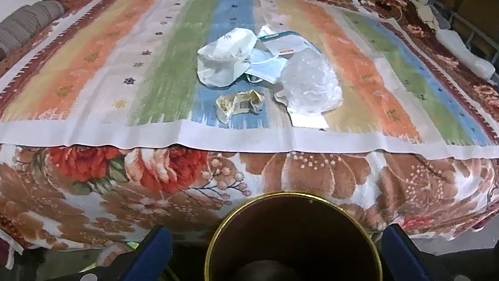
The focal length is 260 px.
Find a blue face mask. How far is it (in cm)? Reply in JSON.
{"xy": [267, 66], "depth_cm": 43.5}
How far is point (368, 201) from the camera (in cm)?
41.6
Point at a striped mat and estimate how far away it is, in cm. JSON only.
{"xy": [76, 64], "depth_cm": 40.3}
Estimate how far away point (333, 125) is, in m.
0.418
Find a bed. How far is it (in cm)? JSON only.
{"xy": [315, 181], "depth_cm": 37.5}
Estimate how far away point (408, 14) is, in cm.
109.7
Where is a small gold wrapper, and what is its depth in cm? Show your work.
Location: (240, 104)
Endpoints: (216, 111), (262, 101)
Apparent size = √((262 − 216)² + (111 − 101)²) = 47 px
True size ≈ 7.2 cm
Depth = focal length × true size ÷ apparent size = 260 × 7.2 ÷ 47 = 39.8 cm
